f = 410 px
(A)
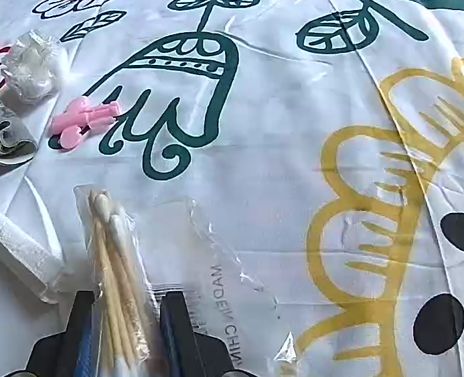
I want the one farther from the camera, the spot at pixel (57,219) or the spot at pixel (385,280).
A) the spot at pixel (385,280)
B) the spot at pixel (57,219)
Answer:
B
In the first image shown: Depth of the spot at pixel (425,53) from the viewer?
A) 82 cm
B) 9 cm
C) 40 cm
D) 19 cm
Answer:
D
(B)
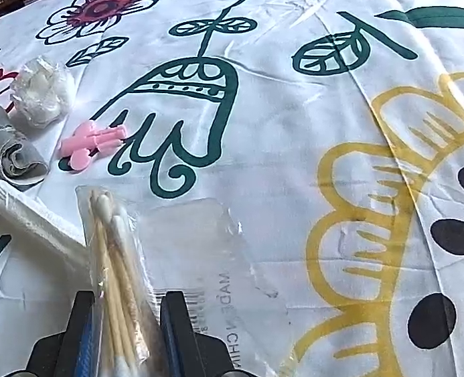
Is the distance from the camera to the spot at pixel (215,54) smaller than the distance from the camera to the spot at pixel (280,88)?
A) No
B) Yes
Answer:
A
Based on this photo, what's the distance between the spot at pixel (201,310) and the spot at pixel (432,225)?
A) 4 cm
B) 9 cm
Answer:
B
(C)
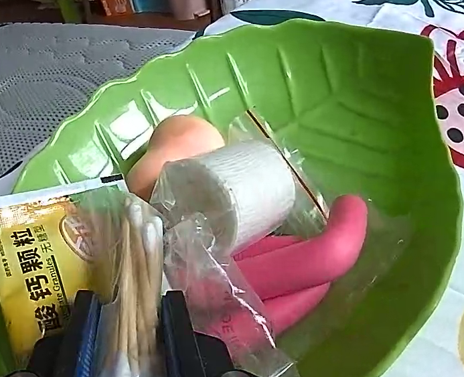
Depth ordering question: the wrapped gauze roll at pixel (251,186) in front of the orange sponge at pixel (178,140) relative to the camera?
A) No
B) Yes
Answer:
B
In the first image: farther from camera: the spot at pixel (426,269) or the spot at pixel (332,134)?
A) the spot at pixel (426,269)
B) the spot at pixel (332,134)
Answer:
B
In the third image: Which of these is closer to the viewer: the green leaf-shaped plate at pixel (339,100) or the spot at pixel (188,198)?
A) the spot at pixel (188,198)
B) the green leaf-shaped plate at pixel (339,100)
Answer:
A
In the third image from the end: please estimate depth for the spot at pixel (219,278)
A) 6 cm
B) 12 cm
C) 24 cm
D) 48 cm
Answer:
B
